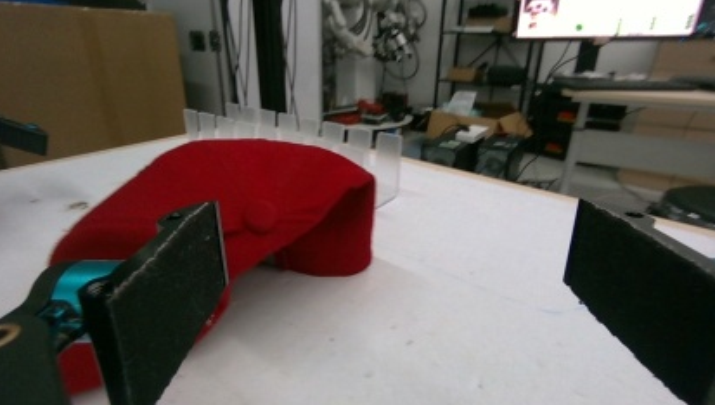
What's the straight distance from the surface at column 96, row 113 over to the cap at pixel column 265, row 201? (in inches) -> Roughly 76.1 inches.
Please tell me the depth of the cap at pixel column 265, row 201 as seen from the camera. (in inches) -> The cap at pixel column 265, row 201 sits about 7.3 inches away.
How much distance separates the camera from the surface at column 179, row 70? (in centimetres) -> Its depth is about 189.6 centimetres.
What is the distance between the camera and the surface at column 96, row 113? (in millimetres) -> The depth is 1689 millimetres.
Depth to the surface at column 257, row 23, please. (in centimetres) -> It's about 130.6 centimetres away.
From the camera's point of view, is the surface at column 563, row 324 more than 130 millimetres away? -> yes
